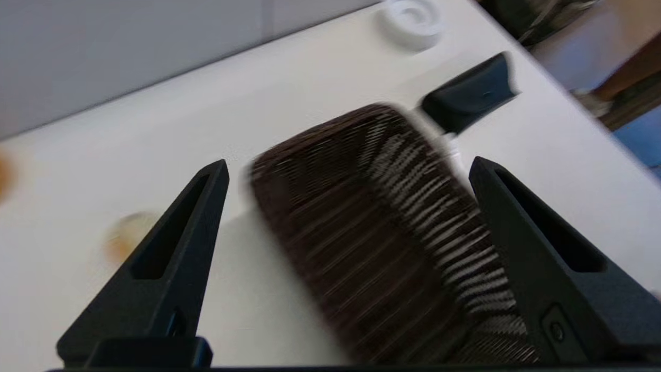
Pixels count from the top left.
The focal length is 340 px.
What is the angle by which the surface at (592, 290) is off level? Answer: 33°.
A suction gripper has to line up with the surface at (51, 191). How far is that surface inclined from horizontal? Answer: 0°.
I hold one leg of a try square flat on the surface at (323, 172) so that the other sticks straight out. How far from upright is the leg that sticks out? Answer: 80°.
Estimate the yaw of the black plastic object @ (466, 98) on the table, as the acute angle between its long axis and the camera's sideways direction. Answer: 36°.
